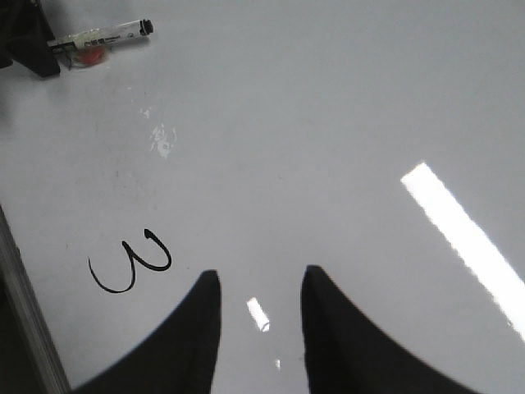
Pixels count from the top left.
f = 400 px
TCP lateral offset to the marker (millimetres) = 169 to the left
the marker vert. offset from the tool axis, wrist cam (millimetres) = 70 up
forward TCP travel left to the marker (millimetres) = 345
